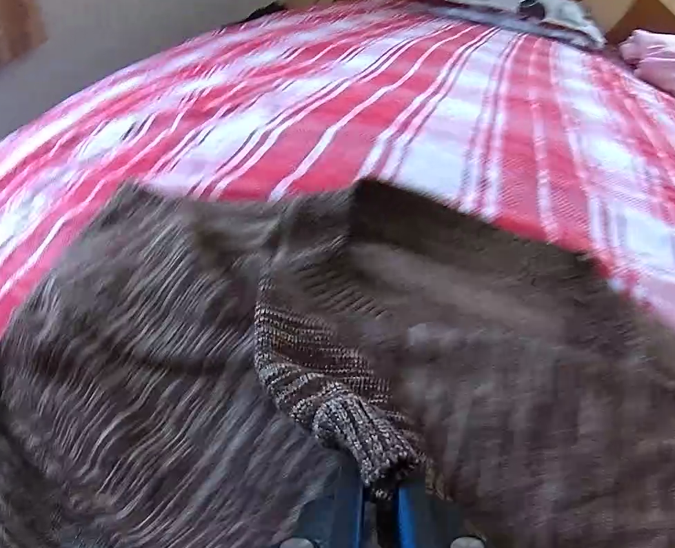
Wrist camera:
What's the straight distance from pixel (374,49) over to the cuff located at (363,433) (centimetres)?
They're about 67.3 cm apart.
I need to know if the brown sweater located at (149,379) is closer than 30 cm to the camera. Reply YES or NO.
YES
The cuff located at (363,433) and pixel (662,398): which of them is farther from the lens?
Pixel (662,398) is the more distant one.
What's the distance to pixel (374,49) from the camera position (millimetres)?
Close to 634 mm.
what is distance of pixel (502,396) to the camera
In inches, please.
About 5.7 in from the camera.
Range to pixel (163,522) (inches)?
Pixel (163,522) sits about 4.7 in away.
